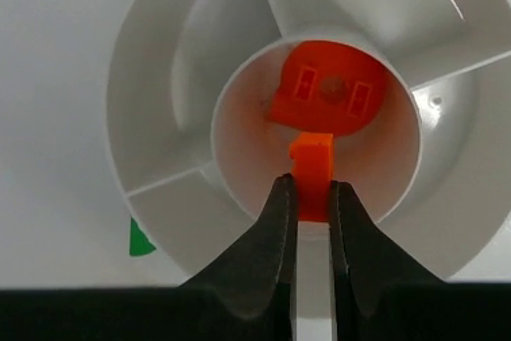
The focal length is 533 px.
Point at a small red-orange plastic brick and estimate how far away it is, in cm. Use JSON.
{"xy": [312, 162], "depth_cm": 13.8}
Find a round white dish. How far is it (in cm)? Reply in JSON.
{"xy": [478, 131], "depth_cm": 25.6}
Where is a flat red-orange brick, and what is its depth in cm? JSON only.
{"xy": [326, 93], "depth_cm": 23.9}
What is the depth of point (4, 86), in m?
0.274
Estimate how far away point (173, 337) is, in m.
0.032
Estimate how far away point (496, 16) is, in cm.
19.1
